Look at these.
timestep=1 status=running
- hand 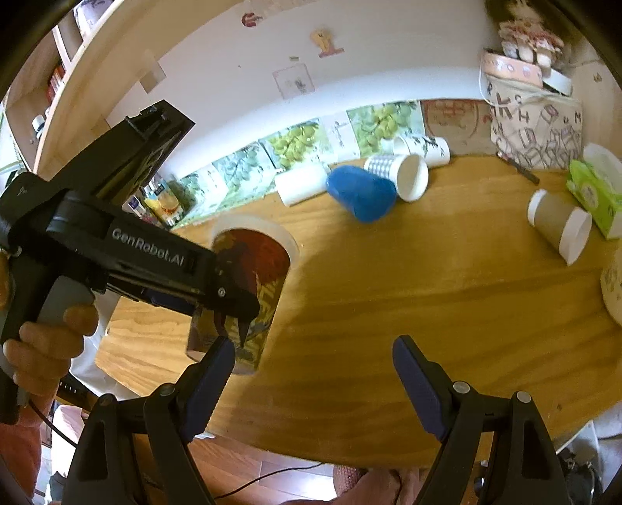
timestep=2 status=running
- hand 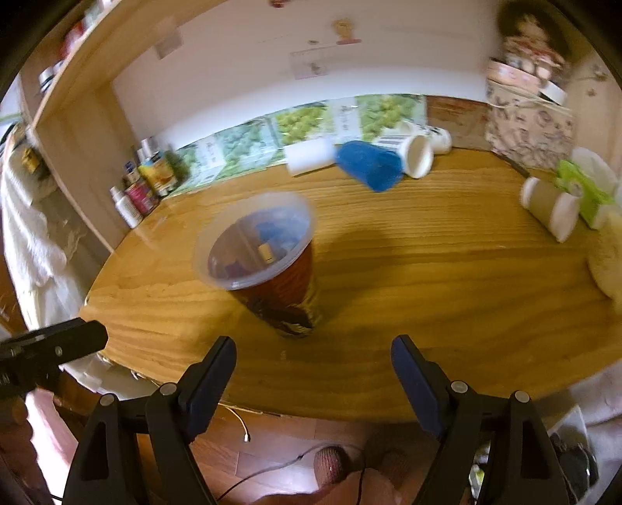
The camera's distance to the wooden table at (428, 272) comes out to 0.23 m.
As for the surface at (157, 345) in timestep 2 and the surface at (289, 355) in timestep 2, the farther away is the surface at (157, 345) in timestep 2.
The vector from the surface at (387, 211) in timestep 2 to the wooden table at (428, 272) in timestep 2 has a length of 0.11 m.
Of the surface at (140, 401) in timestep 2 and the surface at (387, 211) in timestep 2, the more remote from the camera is the surface at (387, 211) in timestep 2.
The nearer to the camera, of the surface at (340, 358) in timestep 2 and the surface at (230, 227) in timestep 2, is the surface at (230, 227) in timestep 2.
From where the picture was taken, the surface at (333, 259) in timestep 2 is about 0.27 m away.
